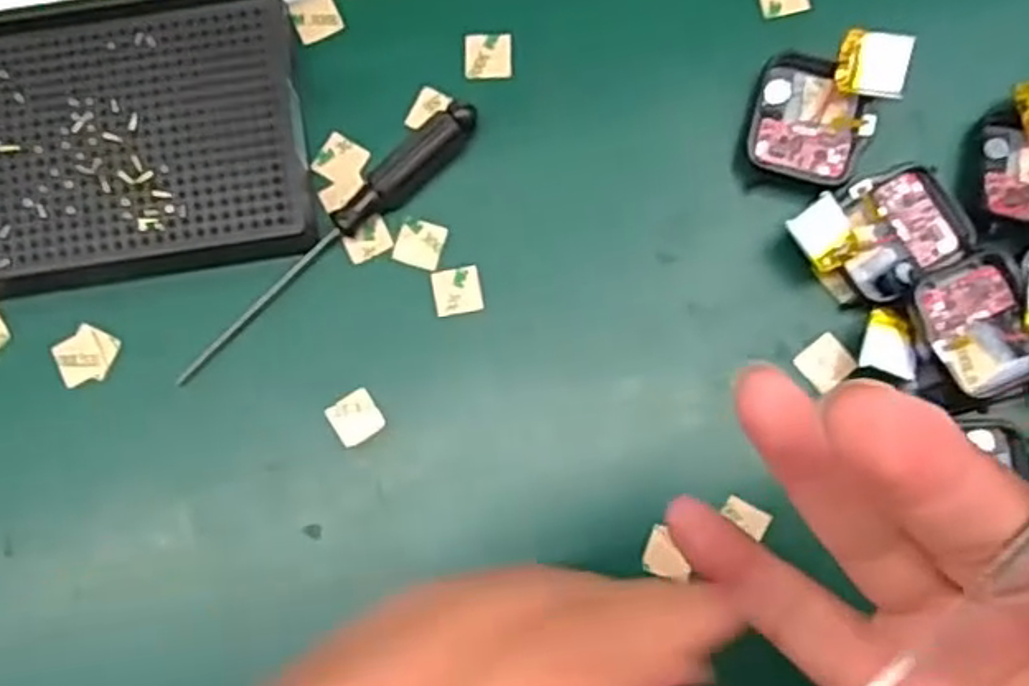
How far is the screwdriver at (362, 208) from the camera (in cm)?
33.0
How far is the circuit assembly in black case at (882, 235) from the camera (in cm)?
32.3
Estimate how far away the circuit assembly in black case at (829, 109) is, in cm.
32.8
